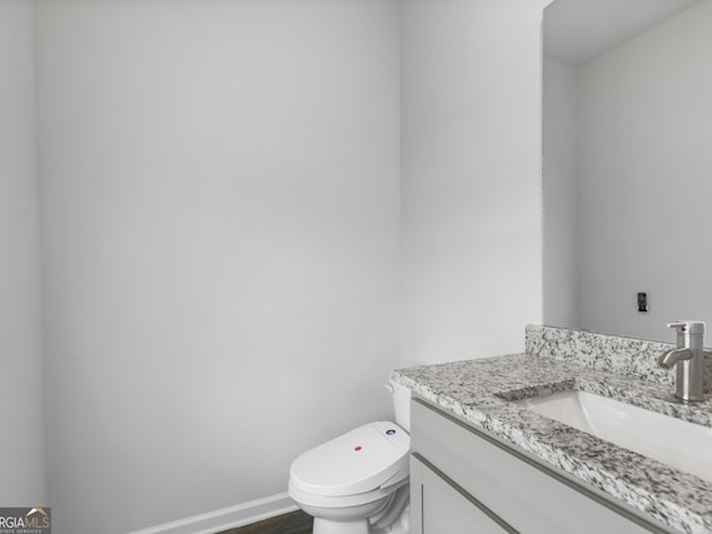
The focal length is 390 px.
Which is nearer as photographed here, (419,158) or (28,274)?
(28,274)

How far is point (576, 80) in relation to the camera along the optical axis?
3.88 ft

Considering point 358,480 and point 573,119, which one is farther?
point 358,480

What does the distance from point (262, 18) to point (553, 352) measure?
196 cm

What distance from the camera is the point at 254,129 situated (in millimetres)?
1927

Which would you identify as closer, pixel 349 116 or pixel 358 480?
pixel 358 480

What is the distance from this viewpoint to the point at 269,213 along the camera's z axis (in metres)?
1.95

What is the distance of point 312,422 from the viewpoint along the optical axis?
203cm

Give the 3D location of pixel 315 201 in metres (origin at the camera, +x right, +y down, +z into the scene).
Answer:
(-0.20, -0.34, 2.04)

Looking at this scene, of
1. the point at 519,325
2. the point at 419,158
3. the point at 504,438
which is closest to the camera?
the point at 504,438

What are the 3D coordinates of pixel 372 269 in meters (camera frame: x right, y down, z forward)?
(0.09, 0.01, 2.17)

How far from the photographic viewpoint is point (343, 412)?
210 cm

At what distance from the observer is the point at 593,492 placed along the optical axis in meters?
0.58

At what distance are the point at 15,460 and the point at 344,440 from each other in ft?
3.79

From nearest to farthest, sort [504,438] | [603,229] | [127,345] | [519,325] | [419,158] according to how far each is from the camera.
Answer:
[504,438] → [603,229] → [519,325] → [127,345] → [419,158]

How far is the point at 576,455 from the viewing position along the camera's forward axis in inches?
23.6

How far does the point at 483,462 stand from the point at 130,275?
5.20 ft

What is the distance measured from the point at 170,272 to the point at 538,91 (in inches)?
64.5

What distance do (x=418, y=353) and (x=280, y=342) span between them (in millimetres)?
717

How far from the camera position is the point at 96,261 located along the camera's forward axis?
1675mm

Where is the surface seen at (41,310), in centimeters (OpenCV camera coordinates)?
(-124, 17, 160)

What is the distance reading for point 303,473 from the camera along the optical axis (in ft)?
4.95

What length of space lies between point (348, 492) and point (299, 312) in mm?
870
